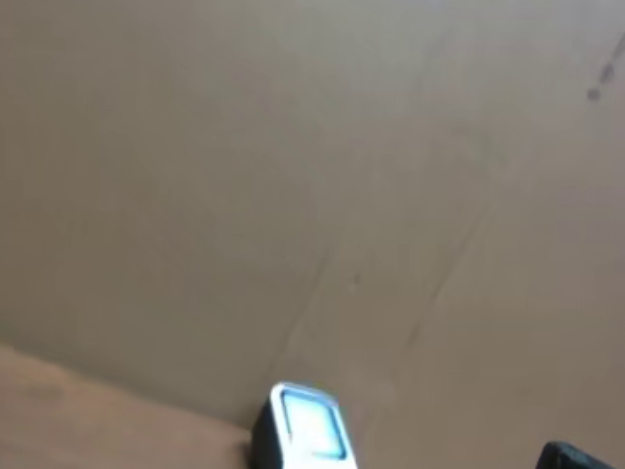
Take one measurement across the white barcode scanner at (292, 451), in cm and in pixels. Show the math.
Real span: about 11.3 cm
Edges: (251, 445), (355, 461)
Span in the image = sqrt((355 - 251)^2 + (461 - 445)^2) = 105 px
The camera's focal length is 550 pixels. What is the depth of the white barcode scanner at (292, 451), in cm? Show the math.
Distance from the camera = focal length * real span / span in the image = 550 * 11.3 / 105 = 59.2 cm
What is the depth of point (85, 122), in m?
0.61
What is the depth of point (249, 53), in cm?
59.4
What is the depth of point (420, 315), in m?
0.68
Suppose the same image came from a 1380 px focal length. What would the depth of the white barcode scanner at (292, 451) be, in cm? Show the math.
Distance from the camera = focal length * real span / span in the image = 1380 * 11.3 / 105 = 148.5 cm
